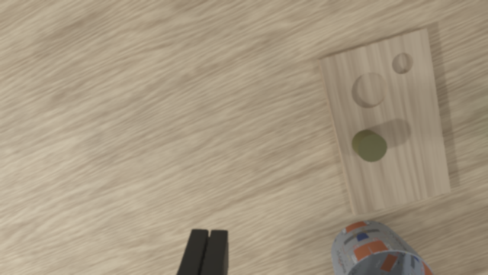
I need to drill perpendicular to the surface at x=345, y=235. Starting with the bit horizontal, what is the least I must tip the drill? Approx. 7 degrees
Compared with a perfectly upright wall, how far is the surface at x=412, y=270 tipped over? Approx. 6 degrees
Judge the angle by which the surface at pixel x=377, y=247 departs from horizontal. Approx. 88 degrees
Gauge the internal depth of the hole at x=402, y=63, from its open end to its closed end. Approx. 0.2in
